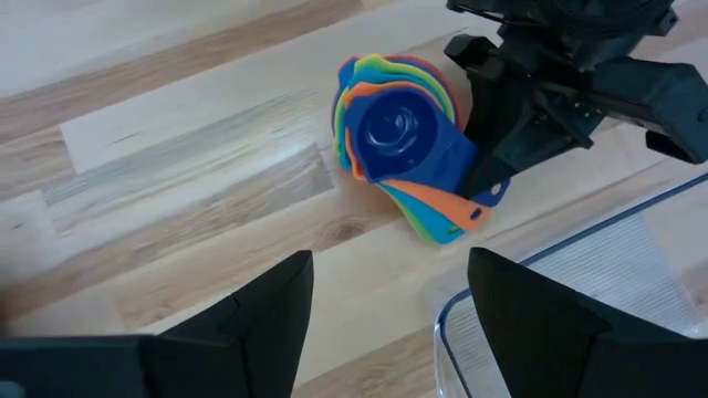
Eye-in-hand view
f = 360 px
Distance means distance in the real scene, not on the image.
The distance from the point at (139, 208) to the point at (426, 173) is 22 centimeters.
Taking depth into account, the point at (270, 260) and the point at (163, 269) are 8 centimeters apart.
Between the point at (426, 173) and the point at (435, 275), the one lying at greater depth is the point at (435, 275).
